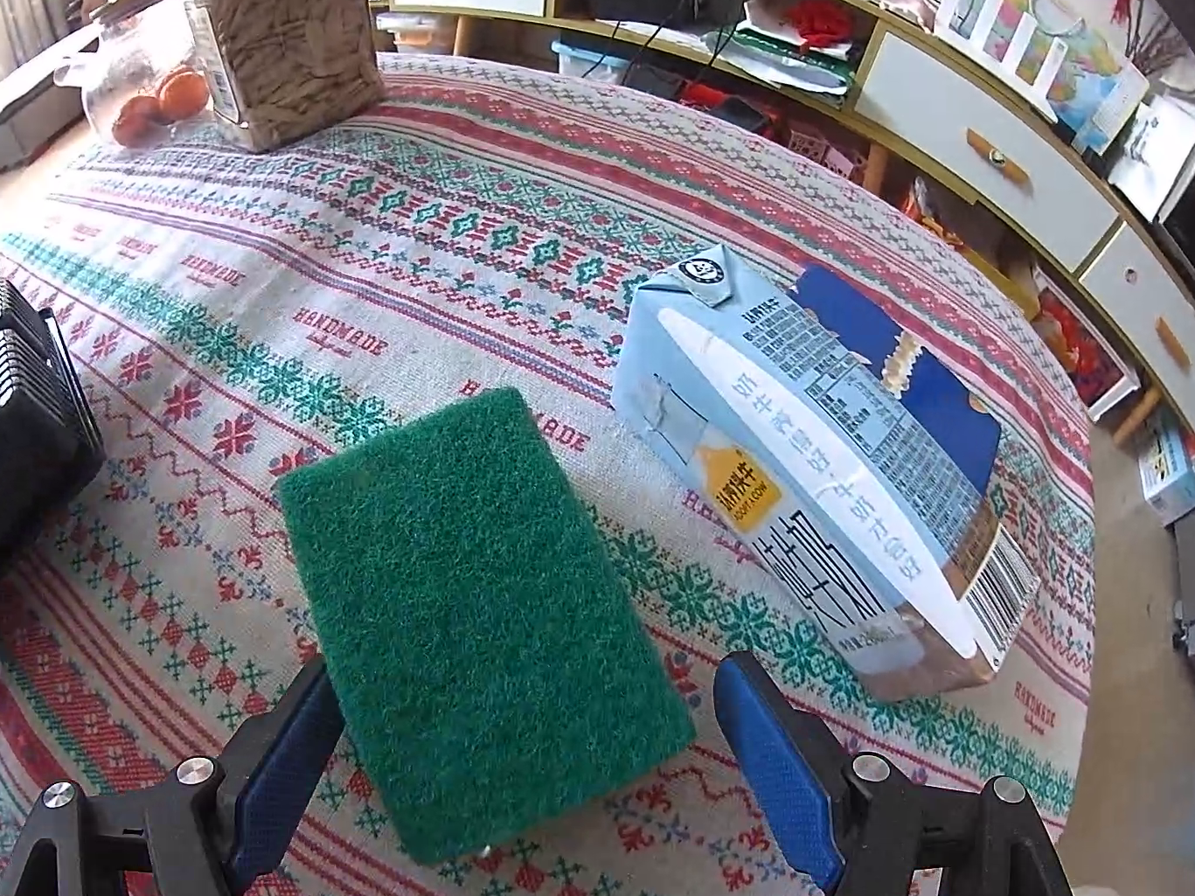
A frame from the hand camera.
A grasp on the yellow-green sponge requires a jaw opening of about 5.5 centimeters.
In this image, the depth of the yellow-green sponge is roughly 9.0 centimeters.
